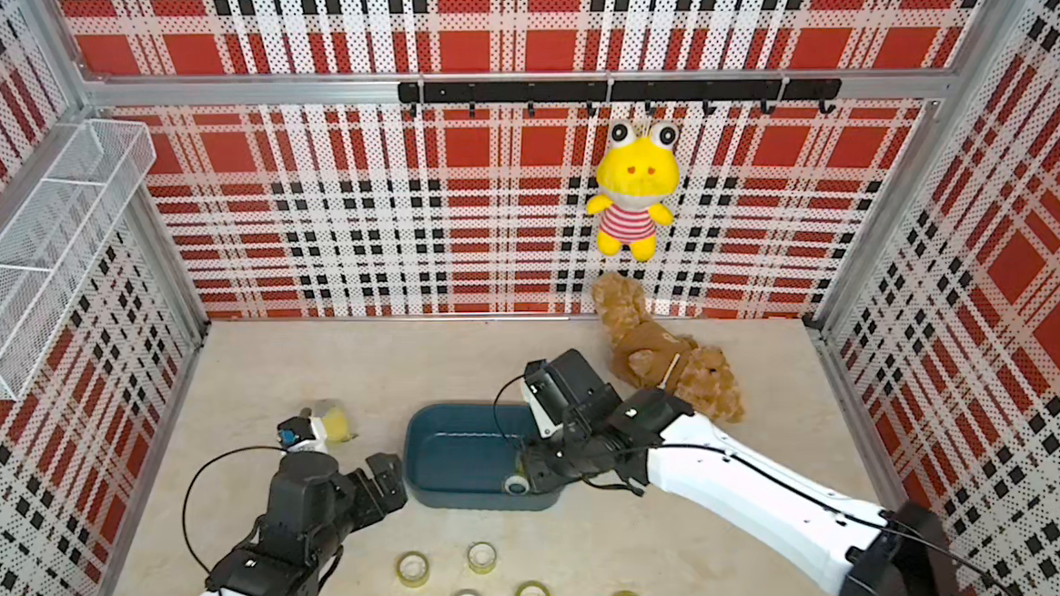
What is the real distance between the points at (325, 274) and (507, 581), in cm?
65.0
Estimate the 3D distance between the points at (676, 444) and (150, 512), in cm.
80.8
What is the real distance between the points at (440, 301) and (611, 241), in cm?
37.8
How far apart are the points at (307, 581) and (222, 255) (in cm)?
76.2
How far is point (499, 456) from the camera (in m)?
1.033
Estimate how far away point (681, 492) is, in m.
0.582
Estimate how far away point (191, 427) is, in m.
1.112
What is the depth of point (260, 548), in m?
0.639
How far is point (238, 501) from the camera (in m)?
0.622
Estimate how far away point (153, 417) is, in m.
1.141
